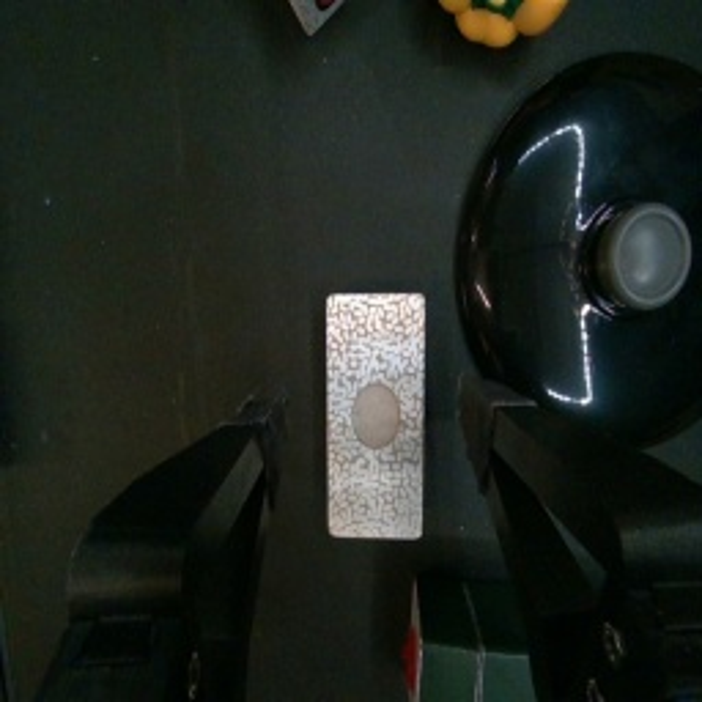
Measured from the camera, the farther of the flat-lying egg block at [377, 418] and point [45, 420] is point [45, 420].
Depth comparison of point [393, 305] and point [31, 160]: the farther is point [31, 160].
Looking through the camera, point [451, 426] is about 18.8 cm away.
By my estimate, point [656, 100] is 16.5 cm from the camera.
The direct distance between the flat-lying egg block at [377, 418] and point [656, 100] works out to 14.2 cm.
Point [451, 426] lies at a distance from point [45, 420] of about 18.7 cm.
